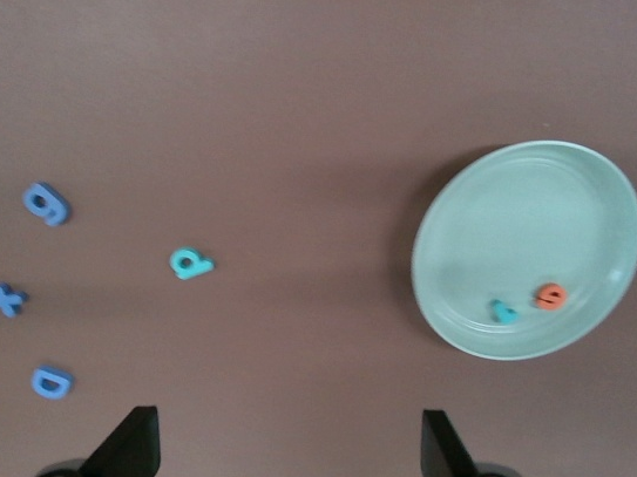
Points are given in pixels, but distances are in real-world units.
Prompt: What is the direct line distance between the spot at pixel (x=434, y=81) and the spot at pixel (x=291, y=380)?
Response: Somewhere around 29.9 cm.

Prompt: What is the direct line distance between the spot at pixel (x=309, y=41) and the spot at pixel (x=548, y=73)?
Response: Somewhere around 18.9 cm.

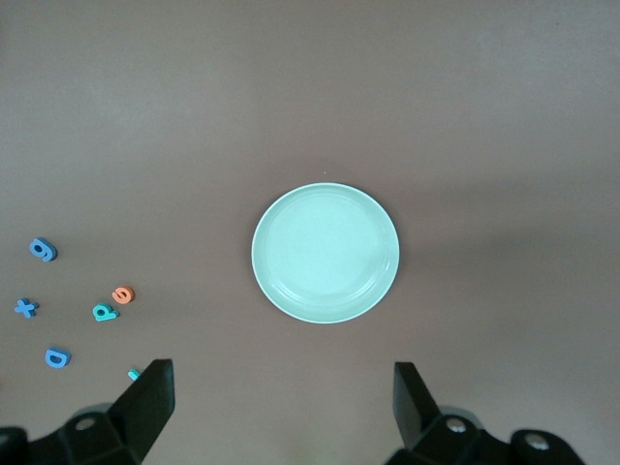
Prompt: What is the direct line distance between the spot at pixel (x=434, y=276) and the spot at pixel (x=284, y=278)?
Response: Somewhere around 21.4 cm.

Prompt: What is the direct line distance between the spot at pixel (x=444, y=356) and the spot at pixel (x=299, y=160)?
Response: Somewhere around 36.6 cm.

